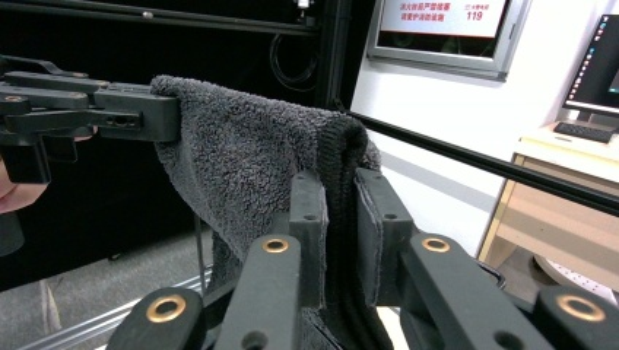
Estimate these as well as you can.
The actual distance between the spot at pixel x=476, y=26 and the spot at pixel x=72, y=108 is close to 132.0 cm.
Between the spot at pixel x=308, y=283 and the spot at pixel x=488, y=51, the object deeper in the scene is the spot at pixel x=488, y=51.
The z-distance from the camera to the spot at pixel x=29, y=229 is 108.2 cm.
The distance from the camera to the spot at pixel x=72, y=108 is 15.4 cm.
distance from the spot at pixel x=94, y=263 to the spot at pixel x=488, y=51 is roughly 180.8 cm
